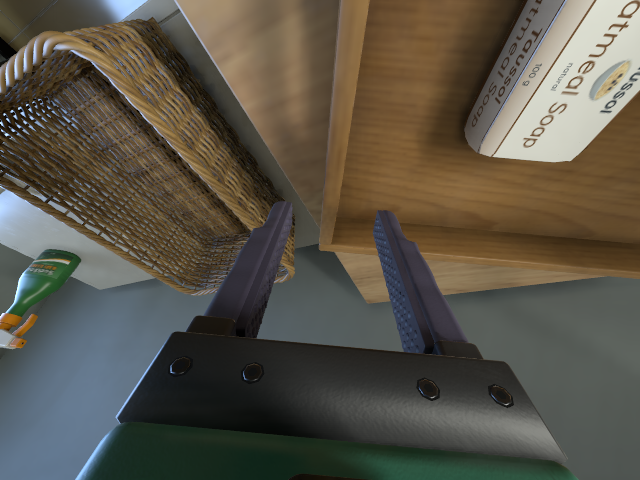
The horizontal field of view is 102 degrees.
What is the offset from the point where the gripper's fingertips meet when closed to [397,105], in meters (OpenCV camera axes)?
(0.042, -0.074, 0.004)

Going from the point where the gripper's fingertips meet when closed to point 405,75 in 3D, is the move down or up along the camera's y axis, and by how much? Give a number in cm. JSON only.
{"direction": "up", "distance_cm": 8.5}

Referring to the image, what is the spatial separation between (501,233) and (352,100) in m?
0.220

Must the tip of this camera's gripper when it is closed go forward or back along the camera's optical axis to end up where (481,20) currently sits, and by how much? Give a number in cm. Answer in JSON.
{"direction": "back", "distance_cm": 3.2}

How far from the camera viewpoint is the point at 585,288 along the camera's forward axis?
1.111 feet

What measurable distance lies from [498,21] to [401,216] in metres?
0.148

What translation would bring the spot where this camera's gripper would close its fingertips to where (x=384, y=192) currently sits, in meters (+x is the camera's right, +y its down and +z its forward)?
(0.048, -0.028, 0.062)

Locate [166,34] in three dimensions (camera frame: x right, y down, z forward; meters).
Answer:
(-0.167, -0.223, 0.283)

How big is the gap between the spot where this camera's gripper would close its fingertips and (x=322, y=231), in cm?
4.5

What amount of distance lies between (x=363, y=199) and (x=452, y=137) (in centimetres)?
8.4

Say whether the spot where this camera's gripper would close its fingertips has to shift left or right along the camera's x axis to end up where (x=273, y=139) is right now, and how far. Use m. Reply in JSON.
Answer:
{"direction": "left", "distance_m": 0.046}

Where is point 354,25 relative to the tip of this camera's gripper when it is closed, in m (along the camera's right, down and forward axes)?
(0.005, -0.068, -0.068)

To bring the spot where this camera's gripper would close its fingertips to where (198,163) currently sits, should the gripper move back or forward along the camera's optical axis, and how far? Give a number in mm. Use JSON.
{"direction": "forward", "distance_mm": 94}

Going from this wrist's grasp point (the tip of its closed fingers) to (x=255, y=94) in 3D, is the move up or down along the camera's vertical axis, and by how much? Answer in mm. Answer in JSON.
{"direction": "up", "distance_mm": 87}

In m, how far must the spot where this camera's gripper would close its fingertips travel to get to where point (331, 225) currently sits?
0.032

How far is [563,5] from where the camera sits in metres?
0.105

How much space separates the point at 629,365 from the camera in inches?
11.11

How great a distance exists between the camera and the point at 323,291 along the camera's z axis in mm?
500

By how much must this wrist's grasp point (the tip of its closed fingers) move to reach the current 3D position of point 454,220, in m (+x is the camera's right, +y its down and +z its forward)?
(0.121, -0.005, 0.083)

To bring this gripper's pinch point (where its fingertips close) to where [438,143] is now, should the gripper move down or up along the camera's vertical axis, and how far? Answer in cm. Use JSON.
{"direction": "up", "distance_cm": 5.6}
